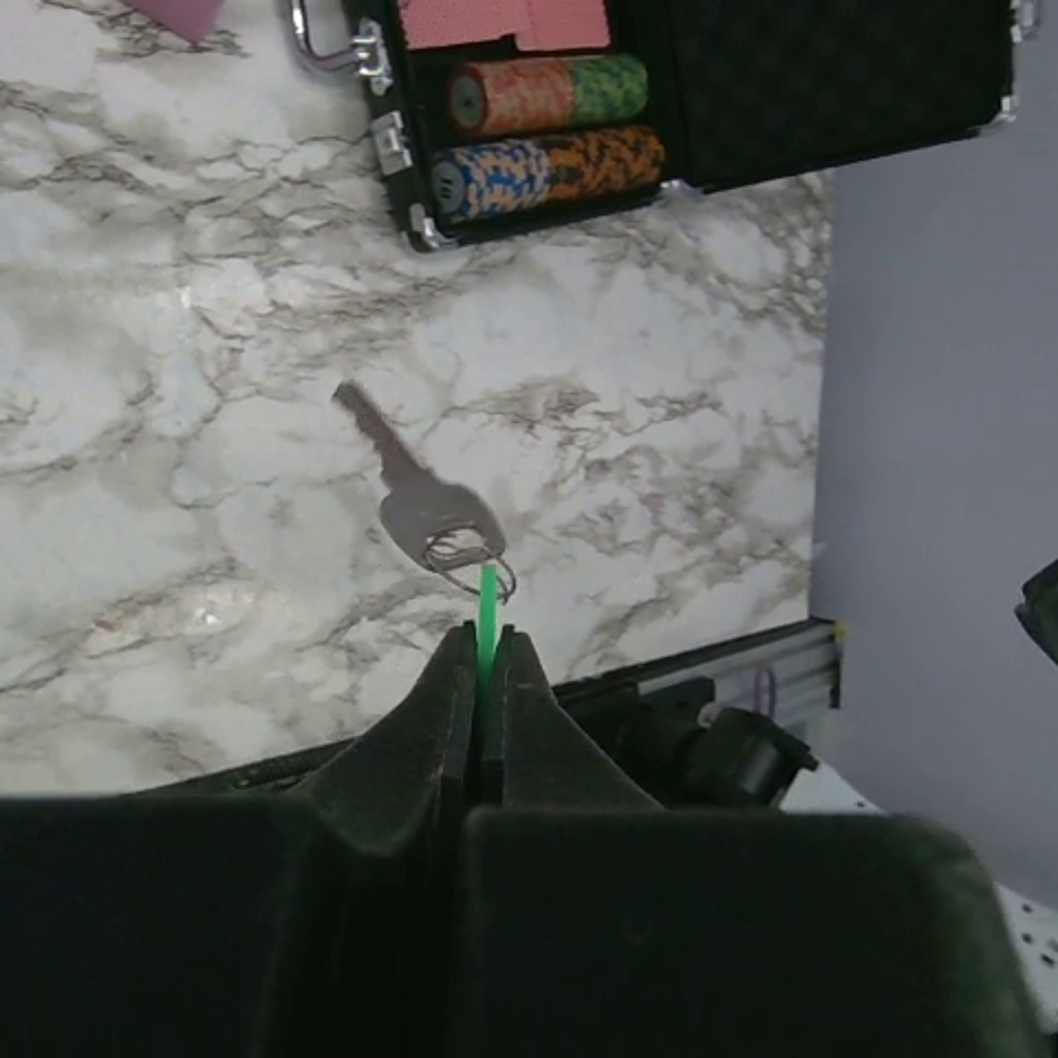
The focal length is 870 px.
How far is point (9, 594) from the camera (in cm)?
39.8
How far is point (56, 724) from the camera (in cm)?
41.8
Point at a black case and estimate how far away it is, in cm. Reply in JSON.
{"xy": [770, 89], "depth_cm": 55.9}
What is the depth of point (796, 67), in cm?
54.9
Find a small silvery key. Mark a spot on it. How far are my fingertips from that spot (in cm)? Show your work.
Where the fingertips would meet: pixel (491, 648), depth ~ 14.9 cm
Small silvery key: pixel (437, 519), depth ~ 54.9 cm
Forward = object depth - fingertip depth = 54.9 - 14.9 = 40.0 cm
Right of the fingertips ~ -5.1 cm
Down from the fingertips ~ -3.2 cm
Total distance = sqrt(forward**2 + right**2 + down**2) = sqrt(40.0**2 + (-5.1)**2 + (-3.2)**2) = 40.5 cm
